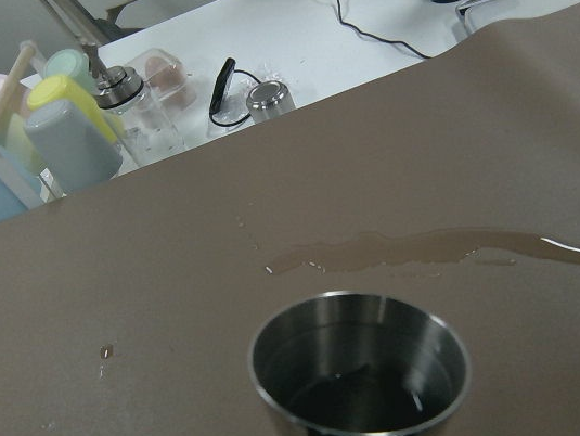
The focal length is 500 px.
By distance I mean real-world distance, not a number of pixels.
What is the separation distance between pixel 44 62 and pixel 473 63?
52.7 cm

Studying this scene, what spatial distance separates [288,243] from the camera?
1.205 feet

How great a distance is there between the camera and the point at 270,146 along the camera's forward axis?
45.6cm

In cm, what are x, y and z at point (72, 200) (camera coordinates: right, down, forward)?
(-21.3, -1.7, 50.3)

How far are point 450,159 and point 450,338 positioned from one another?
8.30 inches

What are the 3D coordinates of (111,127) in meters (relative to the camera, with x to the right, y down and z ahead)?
(-0.187, -0.094, 0.538)

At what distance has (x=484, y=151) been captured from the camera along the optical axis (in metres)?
0.367

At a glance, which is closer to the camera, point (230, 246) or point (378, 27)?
point (230, 246)

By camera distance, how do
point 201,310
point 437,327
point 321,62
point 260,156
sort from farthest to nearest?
point 321,62 > point 260,156 > point 201,310 > point 437,327

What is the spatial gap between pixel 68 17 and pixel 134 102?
99.6 cm

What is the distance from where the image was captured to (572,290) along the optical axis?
0.271 m

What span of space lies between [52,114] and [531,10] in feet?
1.813

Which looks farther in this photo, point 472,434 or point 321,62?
point 321,62

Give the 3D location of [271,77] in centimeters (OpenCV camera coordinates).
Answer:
(-2.7, -21.0, 76.5)

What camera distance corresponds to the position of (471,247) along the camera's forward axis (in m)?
0.313

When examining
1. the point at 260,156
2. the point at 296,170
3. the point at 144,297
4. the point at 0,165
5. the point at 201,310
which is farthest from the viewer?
the point at 0,165

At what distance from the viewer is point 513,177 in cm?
34.1

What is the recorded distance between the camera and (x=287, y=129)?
1.529 feet

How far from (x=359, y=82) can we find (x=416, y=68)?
21.9 centimetres

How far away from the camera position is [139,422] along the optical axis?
0.305 metres

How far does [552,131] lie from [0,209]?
545mm

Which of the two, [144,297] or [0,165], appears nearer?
[144,297]

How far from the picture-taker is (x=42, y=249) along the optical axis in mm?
460
